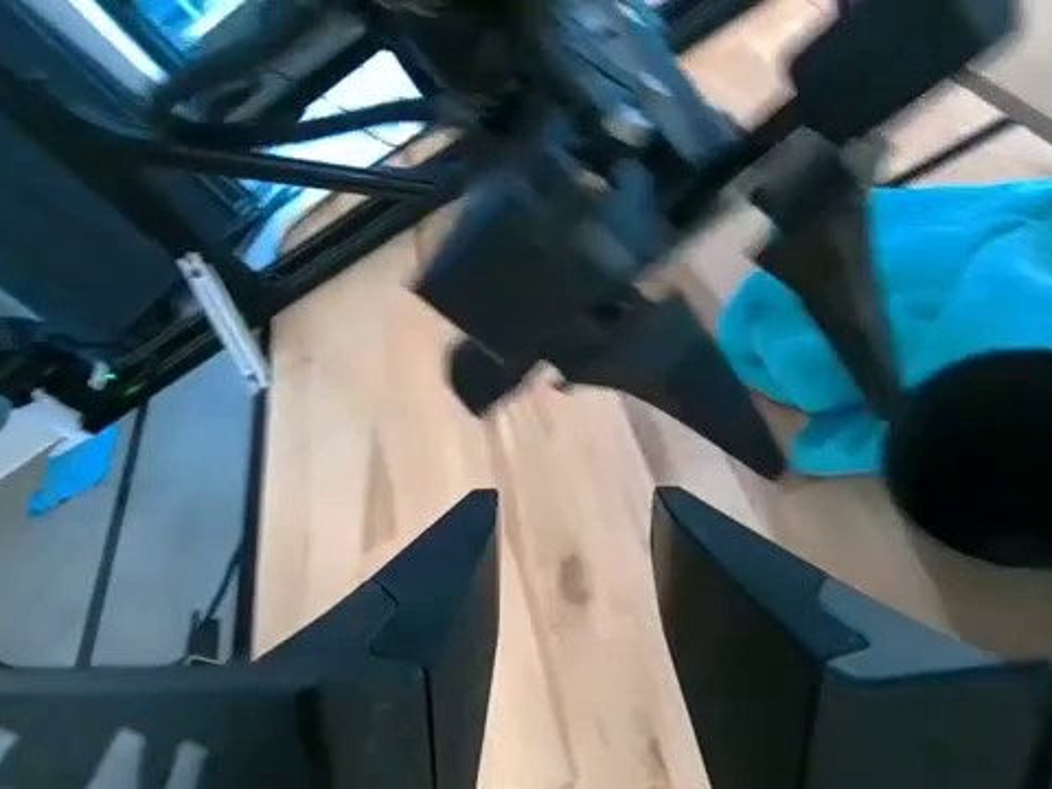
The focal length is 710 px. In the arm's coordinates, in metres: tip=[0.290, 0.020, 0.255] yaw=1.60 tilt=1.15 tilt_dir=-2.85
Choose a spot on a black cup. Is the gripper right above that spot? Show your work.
Black cup: pixel (1020, 474)
Spot straight below the gripper: below the picture
Error right in the picture ≈ 0.093 m
Error up in the picture ≈ 0.091 m
Picture right, in the arm's axes = (cos(yaw), sin(yaw)) = (cos(1.60), sin(1.60)) = (-0.029, 1.000)
Picture up, in the arm's axes = (-sin(yaw), cos(yaw)) = (-1.000, -0.029)
Move = error right · picture right + error up · picture up = 0.093 · (-0.029, 1.000) + 0.091 · (-1.000, -0.029) = (-0.094, 0.090) m
Goal = tip + move = (0.290, 0.020) + (-0.094, 0.090) = (0.196, 0.110) m
Length of the move = √((-0.094)² + 0.090²) = 0.130 m
Lined up (within 0.02 m)? 0.130 ≥ 0.02, so no
